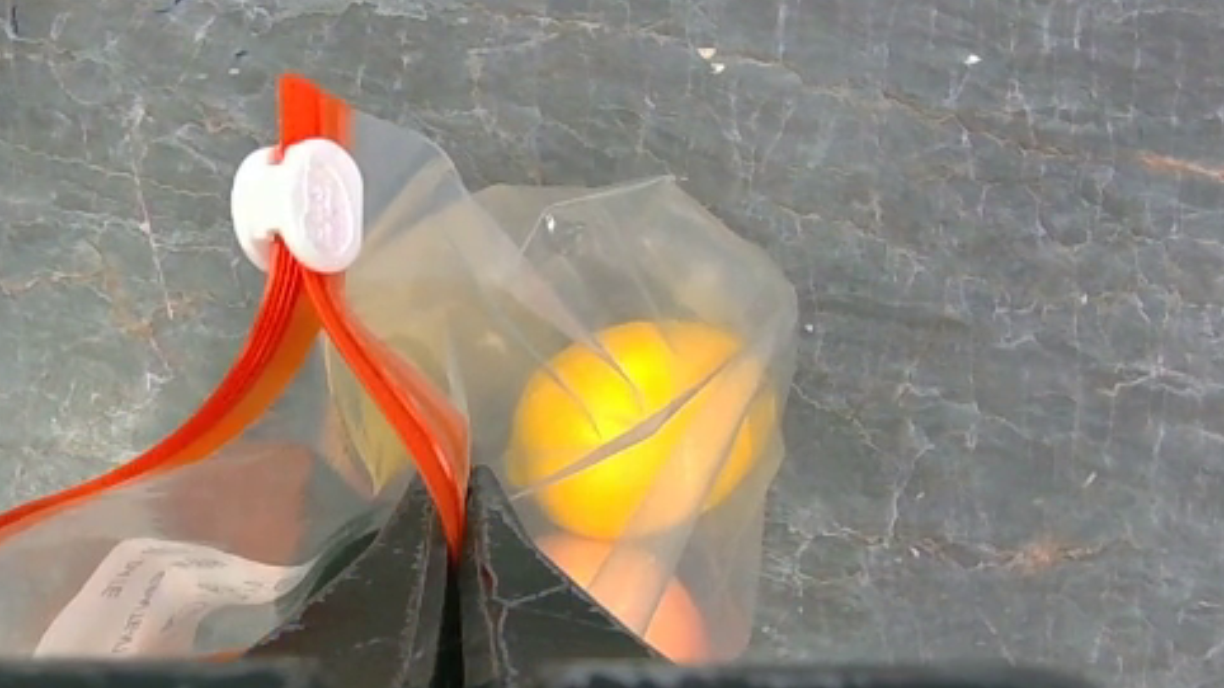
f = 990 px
How far into the scene is the orange fruit at pixel x=651, y=394, counting from the camera (millimeters)? -> Roughly 366 millimetres.
Exceeds 45 millimetres in width: the orange fruit at pixel x=651, y=394? -> Yes
